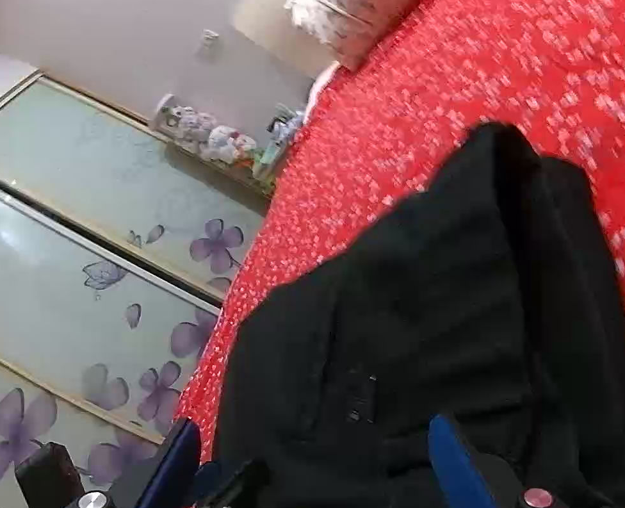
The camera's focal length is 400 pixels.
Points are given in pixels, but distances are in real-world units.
Straight-line distance, the spot at pixel (544, 434) to the spot at pixel (161, 201): 234 centimetres.
The camera sees the spot at pixel (521, 66) at a depth of 29 centimetres.
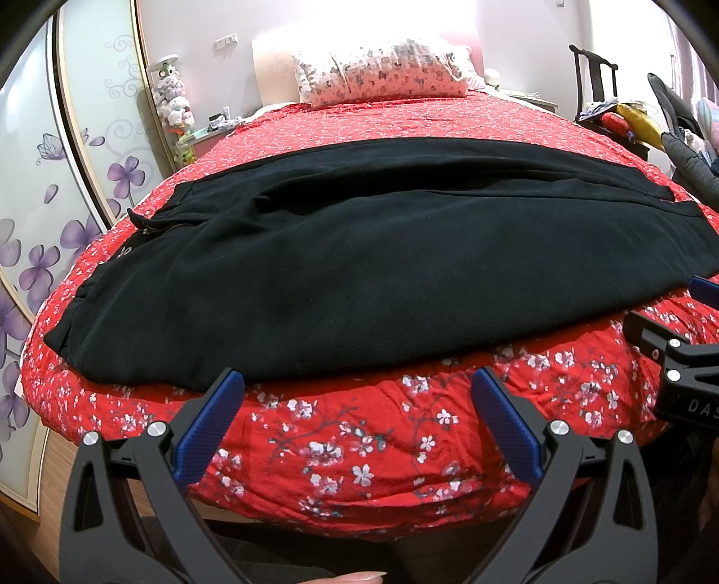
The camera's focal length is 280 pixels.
Straight-line distance, the spot at pixel (221, 490) to the spot at pixel (556, 159): 53 centimetres.
The camera sees the spot at pixel (290, 83) at a depth of 137 centimetres.
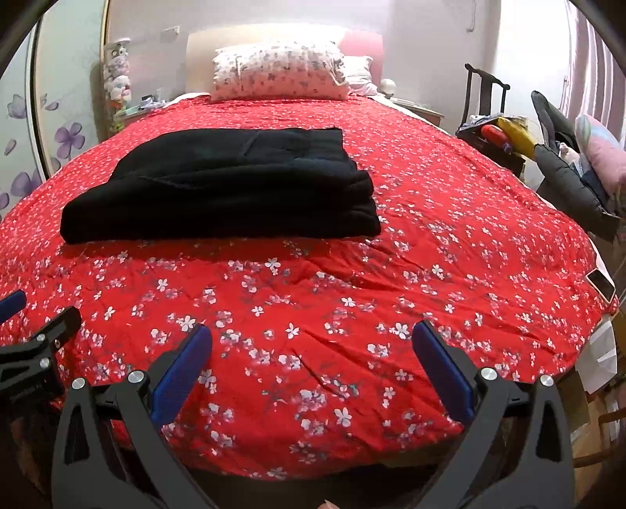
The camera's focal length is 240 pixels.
Straight-line distance, the spot at pixel (439, 89) to the spot at pixel (430, 348): 234 centimetres.
The camera sees the spot at pixel (480, 177) at a depth of 43 centimetres.
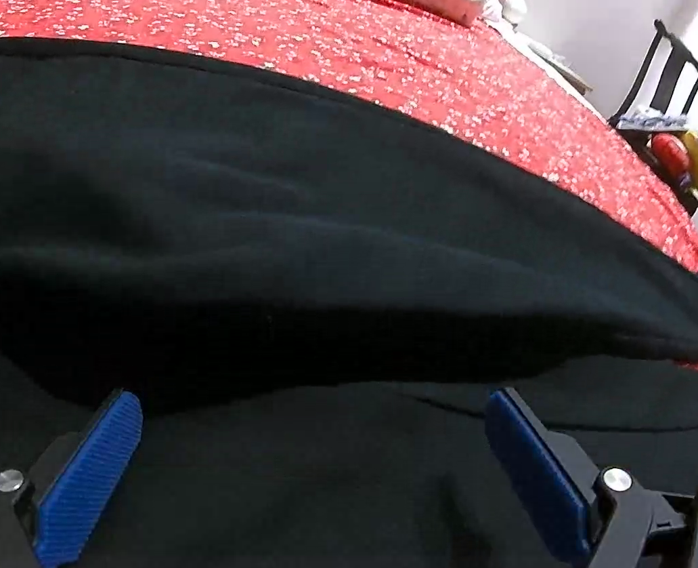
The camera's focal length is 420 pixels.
Straight-line distance, the spot at pixel (168, 301) to the spot at pixel (73, 512): 6 centimetres.
The camera sees the spot at pixel (478, 464) at a depth of 13 centimetres.
